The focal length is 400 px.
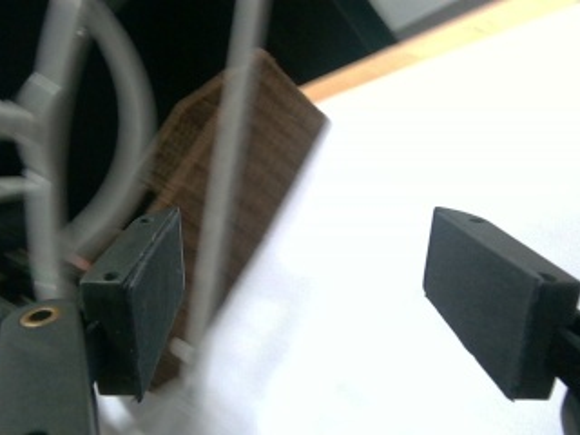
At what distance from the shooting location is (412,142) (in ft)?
1.215

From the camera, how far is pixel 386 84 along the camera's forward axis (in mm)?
466

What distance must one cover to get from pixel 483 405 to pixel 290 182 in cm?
31.0

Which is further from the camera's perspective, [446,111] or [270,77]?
[270,77]

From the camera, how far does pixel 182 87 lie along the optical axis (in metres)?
1.117

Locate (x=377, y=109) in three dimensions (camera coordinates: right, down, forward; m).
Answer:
(0.098, -0.121, 0.446)

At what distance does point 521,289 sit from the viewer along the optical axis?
0.073 meters

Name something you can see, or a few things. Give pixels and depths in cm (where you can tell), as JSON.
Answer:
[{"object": "blurred hanger", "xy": [234, 136]}, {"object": "basket", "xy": [283, 136], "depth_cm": 45.8}]

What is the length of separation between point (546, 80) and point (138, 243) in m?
0.333

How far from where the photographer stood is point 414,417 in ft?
0.736

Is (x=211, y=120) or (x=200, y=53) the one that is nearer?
(x=211, y=120)

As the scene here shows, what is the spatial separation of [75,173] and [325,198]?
0.824m

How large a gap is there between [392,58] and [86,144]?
820 millimetres

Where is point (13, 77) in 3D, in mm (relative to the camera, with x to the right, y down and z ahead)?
(-708, -360, 963)

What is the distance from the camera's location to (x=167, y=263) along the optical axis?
0.287 ft

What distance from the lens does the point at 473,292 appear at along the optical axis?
88 millimetres

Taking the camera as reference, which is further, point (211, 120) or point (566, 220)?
point (211, 120)

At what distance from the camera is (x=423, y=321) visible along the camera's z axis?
0.255m
